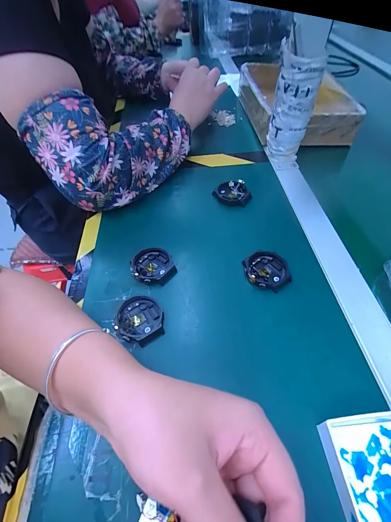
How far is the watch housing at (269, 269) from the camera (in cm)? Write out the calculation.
Edge pixels: (243, 271), (289, 271)
Physical span ≈ 5.4 cm
Span in pixels = 289 − 243 = 46 px
Focal length ≈ 260 px
Distance = focal length × physical span / span in pixels = 260 × 5.4 / 46 = 30.5 cm
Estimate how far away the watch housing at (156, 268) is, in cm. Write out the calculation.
Edge pixels: (130, 267), (176, 267)
Physical span ≈ 5.6 cm
Span in pixels = 176 − 130 = 46 px
Distance = focal length × physical span / span in pixels = 260 × 5.6 / 46 = 31.7 cm
